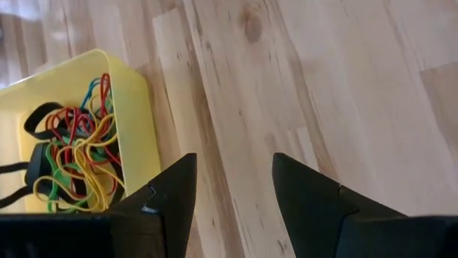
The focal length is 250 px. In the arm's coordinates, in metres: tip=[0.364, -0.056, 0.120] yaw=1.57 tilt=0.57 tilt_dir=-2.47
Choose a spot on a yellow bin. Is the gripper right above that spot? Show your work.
Yellow bin: at (4, 144)
Spot straight below the gripper: (279, 155)
Gap right in the picture ≈ -0.384 m
Gap up in the picture ≈ 0.012 m
Picture right, in the arm's axes = (cos(yaw), sin(yaw)) = (cos(1.57), sin(1.57)) = (0.001, 1.000)
Picture up, in the arm's axes = (-sin(yaw), cos(yaw)) = (-1.000, 0.001)
Move = gap right × picture right + gap up × picture up = -0.384 × (0.001, 1.000) + 0.012 × (-1.000, 0.001) = (-0.012, -0.384) m
New position = tip + move = (0.364, -0.056) + (-0.012, -0.384) = (0.352, -0.440) m
Distance to move = √((-0.012)² + (-0.384)²) = 0.384 m
Lined up (within 0.02 m)? 0.384 ≥ 0.02, so no
